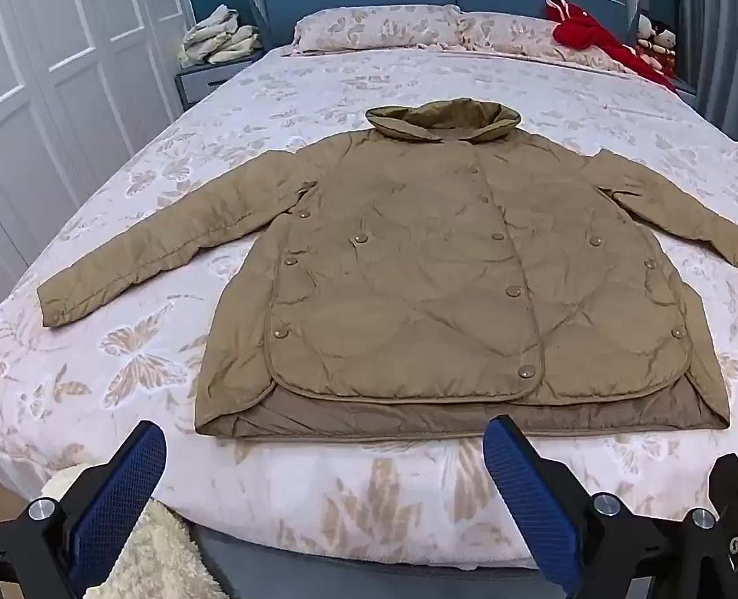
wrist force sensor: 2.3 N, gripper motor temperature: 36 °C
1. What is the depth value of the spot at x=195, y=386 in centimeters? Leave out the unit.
35.8
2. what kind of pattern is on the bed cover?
tan butterflies and leaves
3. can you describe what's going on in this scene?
a tan quilted jacket is laid out on a bed with a pale patterned cover, and two blue and black gripper fingers reach in from the bottom. there are pillows and something red at the head of the bed. white panelled doors are on the left and a grey curtain hangs on the right.
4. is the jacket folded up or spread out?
it's spread out flat with its sleeves out to the sides.
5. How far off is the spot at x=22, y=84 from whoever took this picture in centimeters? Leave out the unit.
86.5
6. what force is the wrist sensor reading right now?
2.3 N
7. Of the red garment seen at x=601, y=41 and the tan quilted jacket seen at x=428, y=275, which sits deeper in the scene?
red garment
